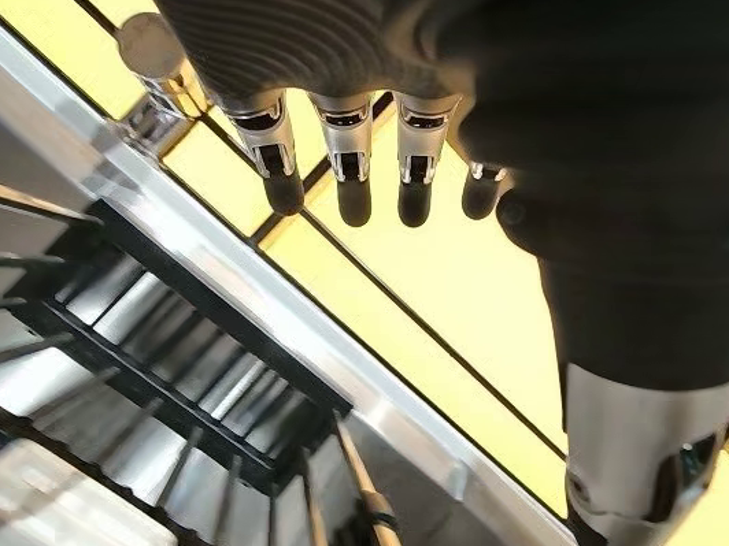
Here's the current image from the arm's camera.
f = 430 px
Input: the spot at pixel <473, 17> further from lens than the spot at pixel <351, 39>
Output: no
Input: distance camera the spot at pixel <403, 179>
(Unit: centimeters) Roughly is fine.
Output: about 19 cm
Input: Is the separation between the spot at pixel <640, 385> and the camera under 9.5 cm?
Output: yes
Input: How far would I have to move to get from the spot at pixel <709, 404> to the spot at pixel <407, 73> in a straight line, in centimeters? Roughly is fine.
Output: about 8 cm
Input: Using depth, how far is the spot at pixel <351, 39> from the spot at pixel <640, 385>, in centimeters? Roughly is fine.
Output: about 8 cm
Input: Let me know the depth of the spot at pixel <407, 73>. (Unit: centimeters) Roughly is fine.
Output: about 9 cm
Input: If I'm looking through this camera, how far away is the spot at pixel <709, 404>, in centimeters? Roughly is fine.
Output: about 6 cm
